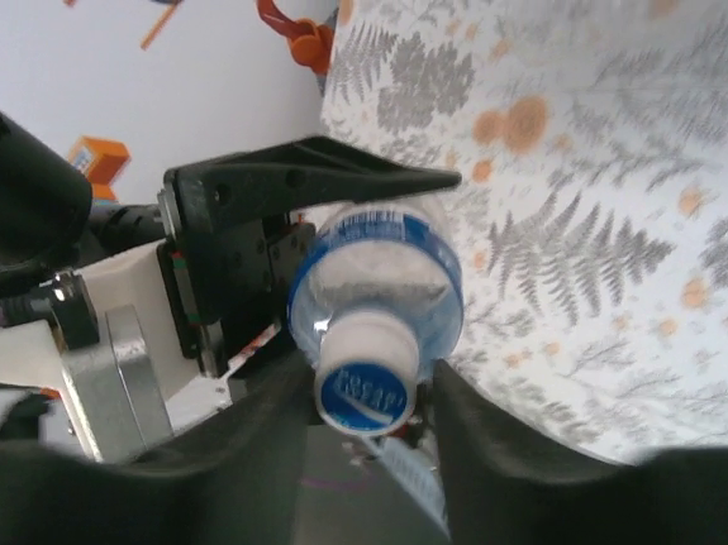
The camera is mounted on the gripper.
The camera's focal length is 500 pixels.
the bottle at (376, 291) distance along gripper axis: 0.026 meters
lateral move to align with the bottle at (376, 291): Right by 0.002 meters
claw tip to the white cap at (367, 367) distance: 0.017 meters
